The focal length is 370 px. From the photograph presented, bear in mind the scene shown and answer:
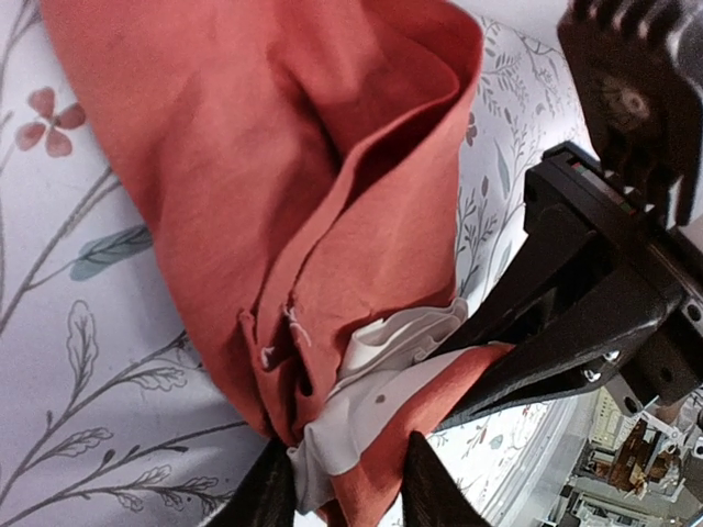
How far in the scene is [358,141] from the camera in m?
0.081

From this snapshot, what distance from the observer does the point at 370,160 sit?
0.271ft

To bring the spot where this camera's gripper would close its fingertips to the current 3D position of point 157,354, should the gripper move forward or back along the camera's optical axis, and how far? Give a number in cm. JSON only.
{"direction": "back", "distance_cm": 2.2}

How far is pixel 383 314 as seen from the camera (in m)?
0.104

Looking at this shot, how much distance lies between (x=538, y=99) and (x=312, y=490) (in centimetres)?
24.8

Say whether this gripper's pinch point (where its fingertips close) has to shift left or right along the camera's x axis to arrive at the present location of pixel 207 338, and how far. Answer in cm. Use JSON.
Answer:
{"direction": "left", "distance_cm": 3.0}

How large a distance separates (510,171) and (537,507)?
21.32 inches

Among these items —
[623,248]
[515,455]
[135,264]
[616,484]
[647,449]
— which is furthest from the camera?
[616,484]

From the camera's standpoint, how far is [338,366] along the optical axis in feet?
0.307

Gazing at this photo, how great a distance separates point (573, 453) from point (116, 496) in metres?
0.819

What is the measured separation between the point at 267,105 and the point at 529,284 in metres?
0.088

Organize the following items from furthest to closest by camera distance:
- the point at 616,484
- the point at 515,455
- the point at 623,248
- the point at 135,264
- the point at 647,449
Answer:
the point at 616,484 > the point at 647,449 > the point at 515,455 > the point at 623,248 > the point at 135,264

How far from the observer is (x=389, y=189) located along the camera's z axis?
83 mm

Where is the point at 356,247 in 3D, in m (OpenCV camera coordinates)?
(0.002, -0.003, 0.088)

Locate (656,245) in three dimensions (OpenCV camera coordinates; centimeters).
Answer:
(9.5, -0.4, 8.9)

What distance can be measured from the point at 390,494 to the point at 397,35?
0.112 m

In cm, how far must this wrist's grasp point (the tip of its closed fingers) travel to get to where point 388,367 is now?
2.5

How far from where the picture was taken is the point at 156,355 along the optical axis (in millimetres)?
71

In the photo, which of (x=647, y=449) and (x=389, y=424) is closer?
(x=389, y=424)

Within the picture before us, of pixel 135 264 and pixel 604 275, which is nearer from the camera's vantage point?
pixel 135 264

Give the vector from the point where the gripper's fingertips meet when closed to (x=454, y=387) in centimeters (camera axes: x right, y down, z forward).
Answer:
(2.8, -1.7, 0.0)

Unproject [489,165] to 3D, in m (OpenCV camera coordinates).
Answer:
(0.066, -0.043, 0.162)

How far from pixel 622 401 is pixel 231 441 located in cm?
14.3

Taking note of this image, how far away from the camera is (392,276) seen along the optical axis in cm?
10.1

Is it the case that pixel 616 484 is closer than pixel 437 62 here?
No

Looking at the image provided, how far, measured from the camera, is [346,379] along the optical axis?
95mm

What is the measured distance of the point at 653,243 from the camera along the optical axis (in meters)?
0.089
